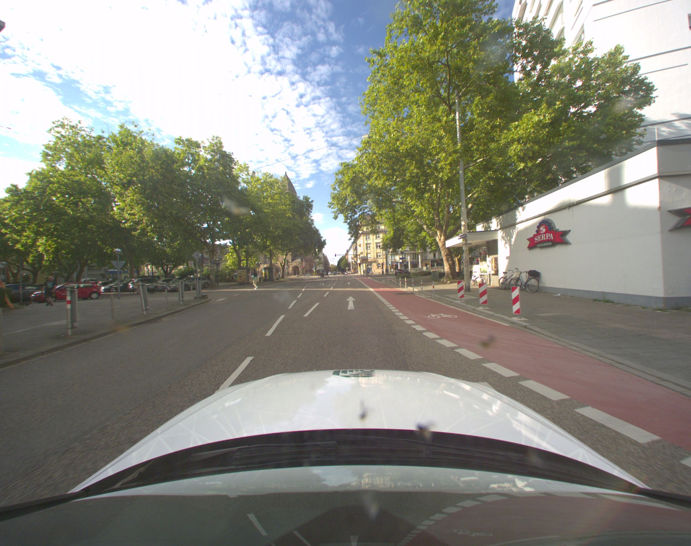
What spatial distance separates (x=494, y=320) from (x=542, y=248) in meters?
6.98

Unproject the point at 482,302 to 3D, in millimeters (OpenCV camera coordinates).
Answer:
(4739, 1106, 9267)

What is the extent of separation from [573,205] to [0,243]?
2935cm

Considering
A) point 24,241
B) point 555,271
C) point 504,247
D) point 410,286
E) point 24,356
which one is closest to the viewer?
point 24,356

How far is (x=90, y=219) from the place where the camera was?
1356 inches

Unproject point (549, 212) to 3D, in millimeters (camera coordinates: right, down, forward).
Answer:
(8524, -2510, 11092)

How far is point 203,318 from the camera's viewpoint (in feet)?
29.9

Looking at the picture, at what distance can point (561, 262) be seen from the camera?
10.7m

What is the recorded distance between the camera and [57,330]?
284 inches

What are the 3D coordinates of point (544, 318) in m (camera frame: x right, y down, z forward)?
(5.34, 1.27, 7.10)

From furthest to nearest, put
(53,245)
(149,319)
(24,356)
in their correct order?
(53,245) → (149,319) → (24,356)

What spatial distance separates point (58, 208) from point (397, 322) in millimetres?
44540

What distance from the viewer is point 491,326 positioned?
6.54 meters

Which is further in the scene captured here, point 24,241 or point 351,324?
point 24,241

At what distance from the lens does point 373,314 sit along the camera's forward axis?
883 centimetres

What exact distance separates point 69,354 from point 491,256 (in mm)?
19298

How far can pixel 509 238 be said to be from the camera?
14756mm

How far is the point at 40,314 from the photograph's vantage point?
10.7m

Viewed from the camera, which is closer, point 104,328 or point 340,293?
point 104,328

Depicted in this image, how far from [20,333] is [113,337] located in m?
2.98

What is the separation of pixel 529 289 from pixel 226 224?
1164 inches

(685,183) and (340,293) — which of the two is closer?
(685,183)

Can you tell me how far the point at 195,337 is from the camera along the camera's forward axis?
6.09 metres
